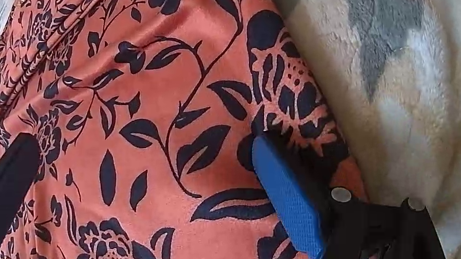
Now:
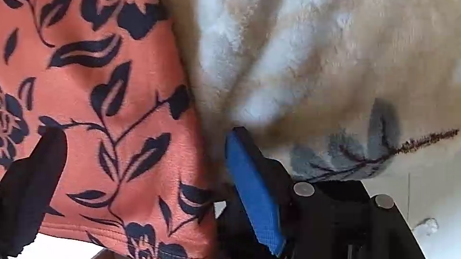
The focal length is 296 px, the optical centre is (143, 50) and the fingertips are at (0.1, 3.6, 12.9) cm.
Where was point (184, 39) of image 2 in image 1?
[368, 172]
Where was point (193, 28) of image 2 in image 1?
[377, 156]
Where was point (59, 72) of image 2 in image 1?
[209, 225]
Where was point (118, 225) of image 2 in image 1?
out of view
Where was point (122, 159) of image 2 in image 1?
out of view
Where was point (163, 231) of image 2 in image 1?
out of view
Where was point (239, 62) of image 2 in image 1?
[434, 182]
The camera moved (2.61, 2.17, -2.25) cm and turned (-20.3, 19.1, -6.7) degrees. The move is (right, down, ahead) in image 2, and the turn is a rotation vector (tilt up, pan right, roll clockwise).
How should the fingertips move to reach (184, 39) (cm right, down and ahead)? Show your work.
Same point in image 1: (368, 172)
Lens distortion: too large to triangulate
Estimated depth ≈ 13.1 cm
Right of the camera = (x - centre x) · depth / focal length = (184 - 143) · 13.1 / 296 = 1.8 cm
Down from the camera = (y - centre y) · depth / focal length = (39 - 50) · 13.1 / 296 = -0.5 cm
Offset = (right, down, depth) - fingertips = (1.8, -0.5, 13.1) - (0.1, 3.6, 12.9) = (1.7, -4.1, 0.2) cm
Is that point where the fingertips would close? no
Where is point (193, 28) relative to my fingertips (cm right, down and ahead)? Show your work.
Same point in image 1: (377, 156)
Lens distortion: too large to triangulate
Estimated depth ≈ 12.8 cm
Right of the camera = (x - centre x) · depth / focal length = (193 - 143) · 12.8 / 296 = 2.2 cm
Down from the camera = (y - centre y) · depth / focal length = (28 - 50) · 12.8 / 296 = -1.0 cm
Offset = (right, down, depth) - fingertips = (2.2, -1.0, 12.8) - (0.1, 3.6, 12.9) = (2.1, -4.6, -0.1) cm
Is that point where the fingertips would close? no
